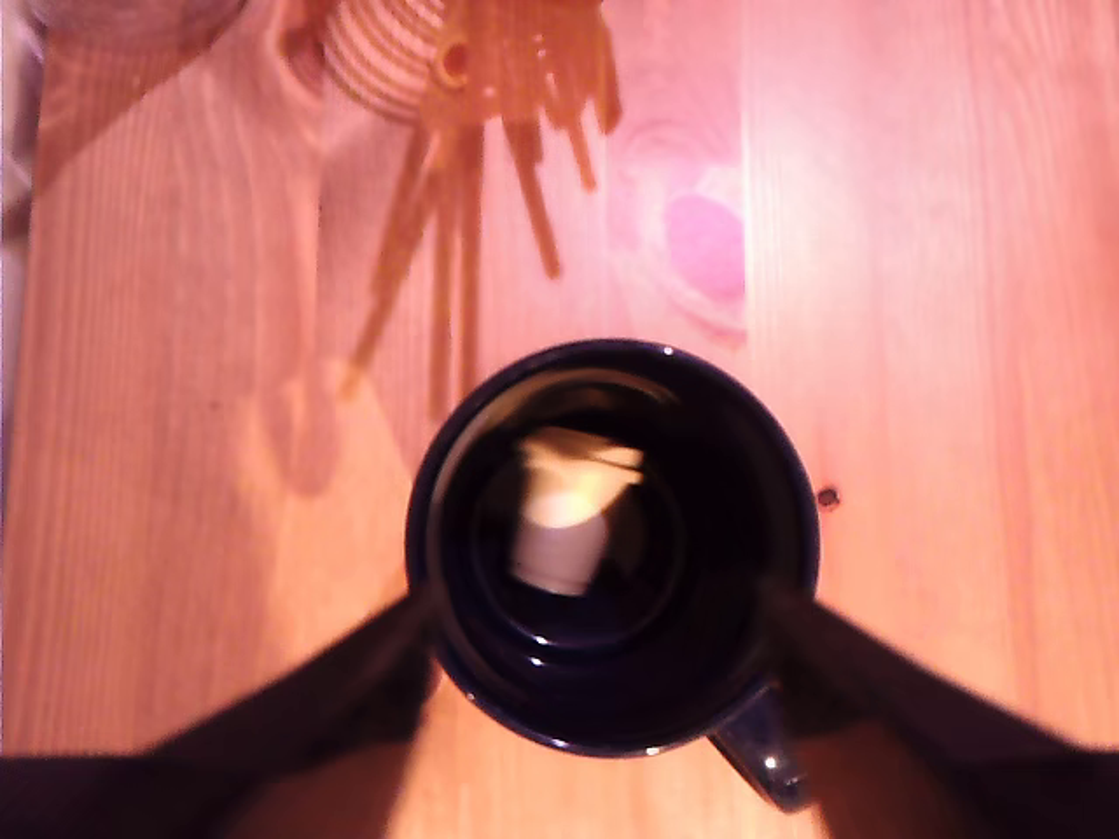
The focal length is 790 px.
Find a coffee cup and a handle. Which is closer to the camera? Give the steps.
Coffee cup: at (612, 544), depth ≈ 22.0 cm
Handle: at (770, 762), depth ≈ 16.7 cm
Compare the depths: 16.7 < 22.0
Closer: handle
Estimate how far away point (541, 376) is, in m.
0.165
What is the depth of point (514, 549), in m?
0.221
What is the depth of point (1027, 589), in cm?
26.0
